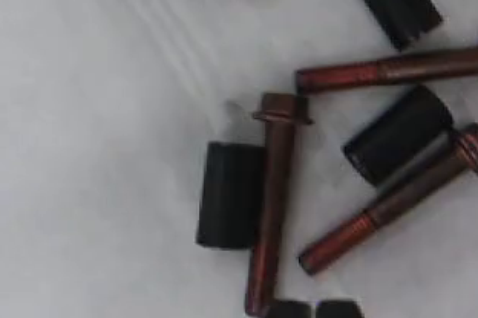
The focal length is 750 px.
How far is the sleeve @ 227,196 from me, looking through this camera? 9.2 in.
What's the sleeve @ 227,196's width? 0.7 in.
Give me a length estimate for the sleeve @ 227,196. 1.3 in.
